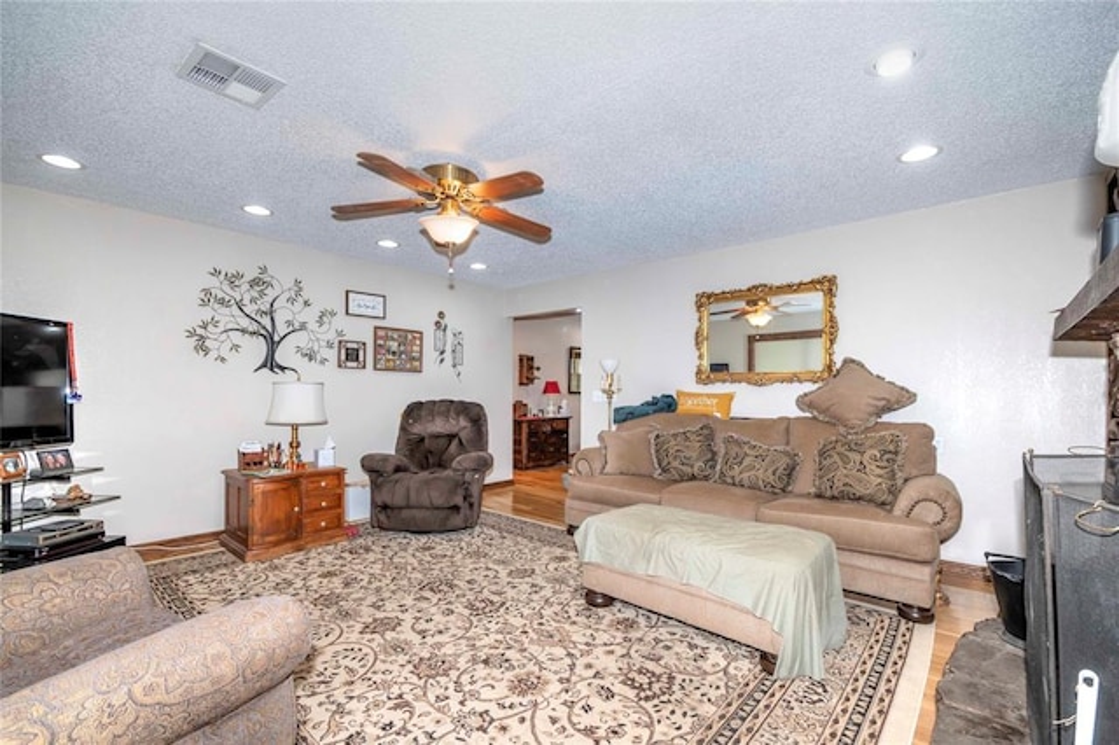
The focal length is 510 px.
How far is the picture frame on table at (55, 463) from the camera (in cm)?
288.8
